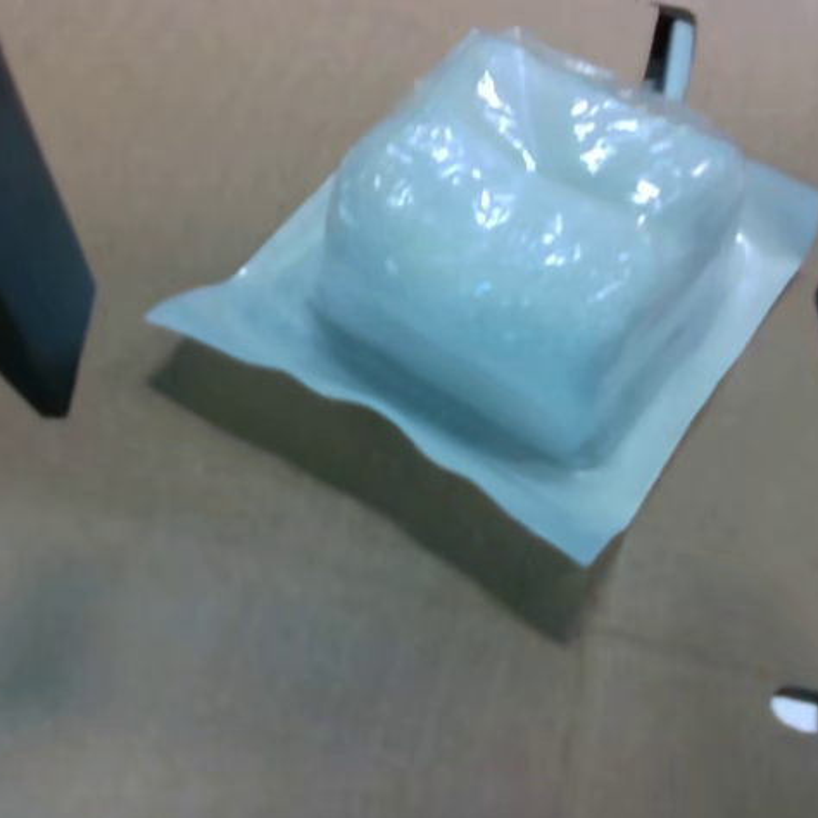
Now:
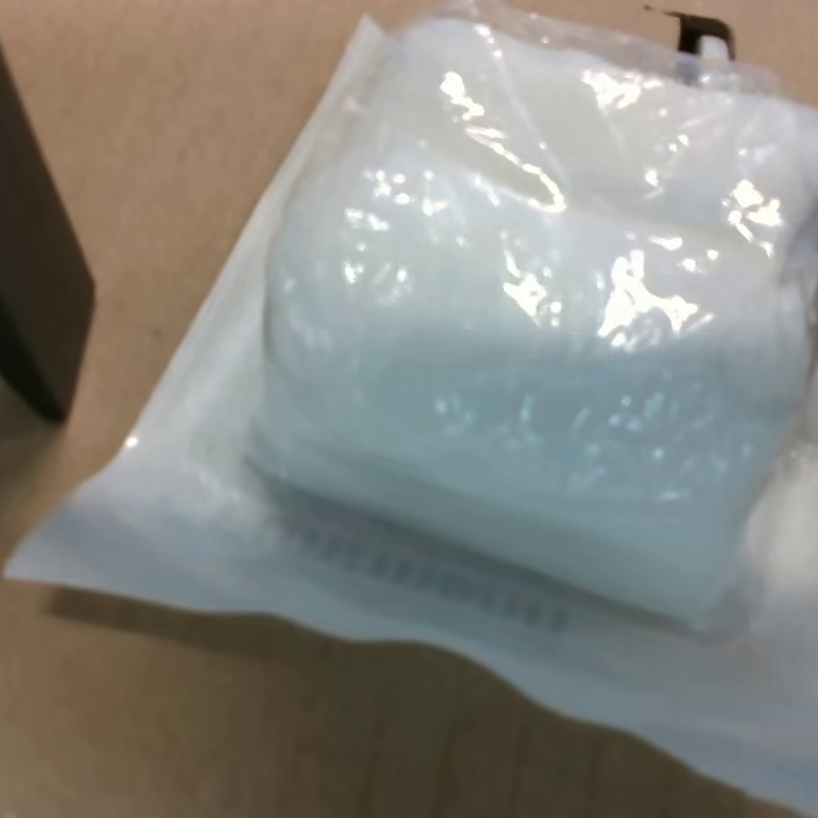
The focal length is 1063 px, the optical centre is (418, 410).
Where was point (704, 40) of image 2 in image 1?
[676, 27]
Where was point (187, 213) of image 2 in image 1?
[301, 126]
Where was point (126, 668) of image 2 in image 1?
[265, 395]
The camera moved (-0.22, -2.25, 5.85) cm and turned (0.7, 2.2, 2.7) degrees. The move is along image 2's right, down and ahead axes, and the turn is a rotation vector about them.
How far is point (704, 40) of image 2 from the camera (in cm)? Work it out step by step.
Same point in image 1: (676, 27)
Lens distortion: small
Without the rotation = (676, 27) rotated by (-0.7, -2.2, -2.7) degrees = (614, 34)
Shift in x = 614 - 704 = -90 px
Pixels from centre = 614 - 418 = 196 px
Depth = (focal length · move right - pixels from centre · move ahead) / shift = (1063 · (-0.22) - 196 · 5.85) / (-90) = (-233.86 - 1146.6) / (-90) = -1380.46 / (-90) = 15.3 cm
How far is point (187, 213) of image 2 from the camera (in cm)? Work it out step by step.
Same point in image 1: (301, 126)
Lens distortion: small
Without the rotation = (301, 126) rotated by (-0.7, -2.2, -2.7) degrees = (247, 145)
Shift in y = 145 - 213 = -68 px
Pixels from centre = 145 - 410 = -265 px
Depth = (focal length · move down - pixels from centre · move ahead) / shift = (1063 · (-2.25) - (-265) · 5.85) / (-68) = (-2391.75 - (-1550.25)) / (-68) = -841.5 / (-68) = 12.4 cm
